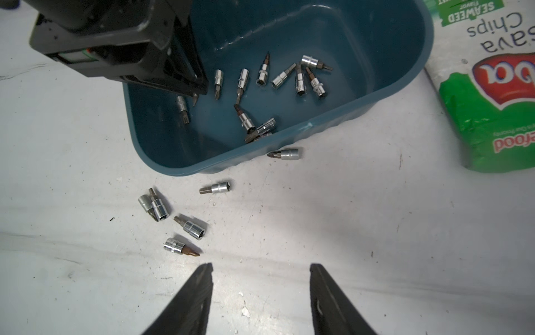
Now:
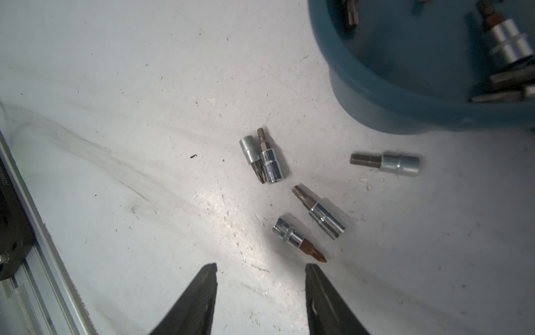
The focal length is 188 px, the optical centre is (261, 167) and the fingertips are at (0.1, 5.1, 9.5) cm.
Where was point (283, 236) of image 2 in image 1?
[171, 249]
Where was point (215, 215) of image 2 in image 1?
[132, 254]
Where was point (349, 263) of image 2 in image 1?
[213, 251]
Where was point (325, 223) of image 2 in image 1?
[191, 232]
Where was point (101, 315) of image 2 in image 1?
out of view
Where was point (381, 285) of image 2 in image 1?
[230, 256]
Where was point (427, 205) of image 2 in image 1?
[241, 204]
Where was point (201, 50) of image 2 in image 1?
[108, 149]
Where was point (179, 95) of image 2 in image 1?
[96, 181]
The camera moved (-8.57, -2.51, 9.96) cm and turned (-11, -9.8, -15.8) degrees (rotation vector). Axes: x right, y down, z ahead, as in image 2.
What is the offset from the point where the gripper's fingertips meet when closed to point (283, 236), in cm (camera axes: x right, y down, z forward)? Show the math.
Match in image 1: (171, 249)
Lens distortion: small
Without the rotation = (171, 249) rotated by (11, 9.8, 15.8) degrees = (199, 186)
Parallax in x = 199 - 283 = -84 px
Pixels from centre = 199 - 261 = -62 px
Depth = (focal length * move right - pixels from centre * move ahead) / parallax = (188 * (-8.57) - (-62) * 9.96) / (-84) = (-1611.16 - (-617.52)) / (-84) = -993.64 / (-84) = 11.8 cm
Right of the camera: about 1.4 cm
Down from the camera: about 4.0 cm
From the fingertips = (right, down, depth) - fingertips = (1.4, 4.0, 11.8) - (0.1, 5.1, 9.5) = (1.3, -1.1, 2.3) cm
Would the fingertips close on that exact spot? no
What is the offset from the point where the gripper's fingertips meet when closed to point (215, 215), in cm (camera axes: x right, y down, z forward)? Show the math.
Match in image 1: (132, 254)
Lens distortion: small
Without the rotation = (132, 254) rotated by (11, 9.8, 15.8) degrees = (168, 179)
Parallax in x = 168 - 215 = -47 px
Pixels from centre = 168 - 261 = -93 px
Depth = (focal length * move right - pixels from centre * move ahead) / parallax = (188 * (-8.57) - (-93) * 9.96) / (-47) = (-1611.16 - (-926.28)) / (-47) = -684.88 / (-47) = 14.6 cm
Right of the camera: about -3.6 cm
Down from the camera: about 3.5 cm
From the fingertips = (right, down, depth) - fingertips = (-3.6, 3.5, 14.6) - (0.1, 5.1, 9.5) = (-3.7, -1.6, 5.1) cm
Would the fingertips close on that exact spot? no
